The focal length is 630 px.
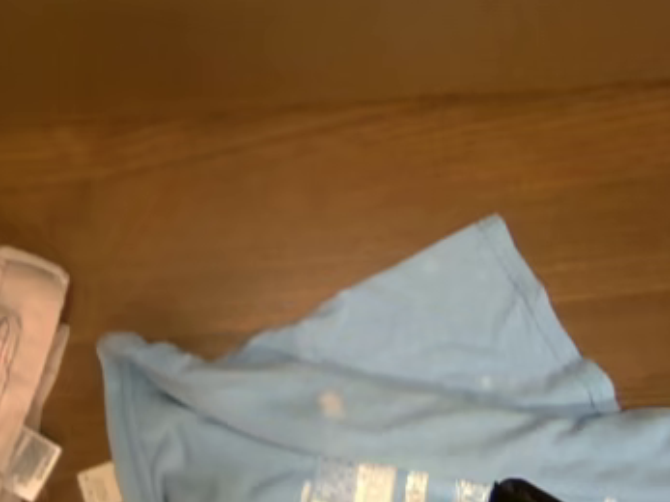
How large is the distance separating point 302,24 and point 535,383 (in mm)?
277

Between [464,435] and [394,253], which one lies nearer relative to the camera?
[464,435]

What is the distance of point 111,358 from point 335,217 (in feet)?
0.606

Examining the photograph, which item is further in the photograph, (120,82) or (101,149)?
(101,149)

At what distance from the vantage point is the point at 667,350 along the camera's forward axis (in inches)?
18.31

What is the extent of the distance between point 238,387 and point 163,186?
6.07 inches

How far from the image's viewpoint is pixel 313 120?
1.561 ft

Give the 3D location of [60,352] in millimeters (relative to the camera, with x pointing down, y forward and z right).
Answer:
(68, 394, -183)

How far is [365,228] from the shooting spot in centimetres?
45.8

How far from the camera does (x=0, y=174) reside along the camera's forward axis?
42.6 centimetres

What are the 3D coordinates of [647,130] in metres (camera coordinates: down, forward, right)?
(-0.089, 0.516, 0.230)

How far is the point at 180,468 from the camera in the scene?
15.27 inches

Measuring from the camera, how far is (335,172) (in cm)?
46.7

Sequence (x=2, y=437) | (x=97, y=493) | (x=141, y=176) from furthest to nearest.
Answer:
(x=141, y=176), (x=97, y=493), (x=2, y=437)

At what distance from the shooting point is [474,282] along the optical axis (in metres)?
0.458

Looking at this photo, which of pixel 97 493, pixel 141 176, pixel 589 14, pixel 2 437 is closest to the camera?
pixel 2 437

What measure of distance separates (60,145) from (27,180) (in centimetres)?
3.5

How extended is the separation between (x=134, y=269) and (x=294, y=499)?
187 millimetres

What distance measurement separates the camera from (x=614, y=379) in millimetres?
453

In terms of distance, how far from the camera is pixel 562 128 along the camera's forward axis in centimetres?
50.5

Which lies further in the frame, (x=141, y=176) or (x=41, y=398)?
(x=141, y=176)

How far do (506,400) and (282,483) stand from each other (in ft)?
0.521

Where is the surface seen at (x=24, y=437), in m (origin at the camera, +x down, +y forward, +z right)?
(0.114, 0.353, -0.189)
